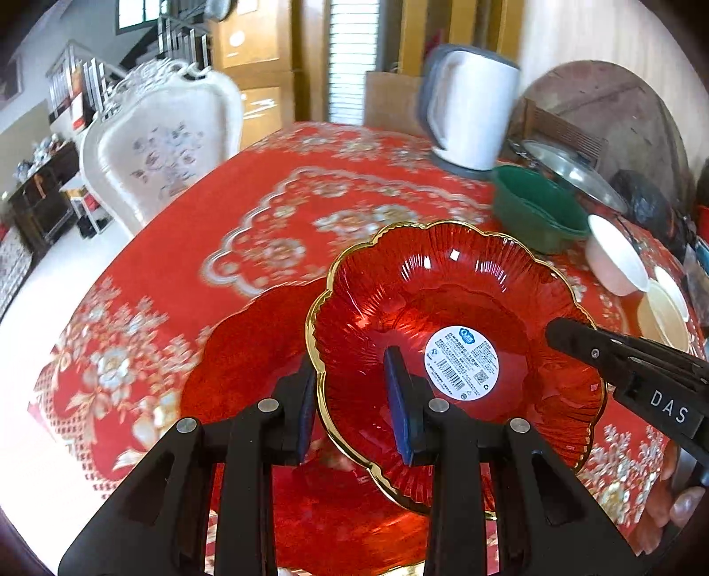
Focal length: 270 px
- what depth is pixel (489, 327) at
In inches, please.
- 6.0 in
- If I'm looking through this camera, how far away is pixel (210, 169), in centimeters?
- 66.4 cm
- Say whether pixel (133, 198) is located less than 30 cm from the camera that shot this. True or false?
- false
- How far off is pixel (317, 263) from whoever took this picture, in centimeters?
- 27.9 cm
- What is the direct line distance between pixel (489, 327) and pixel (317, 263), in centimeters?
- 18.2 cm
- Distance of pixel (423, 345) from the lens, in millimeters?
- 142 mm
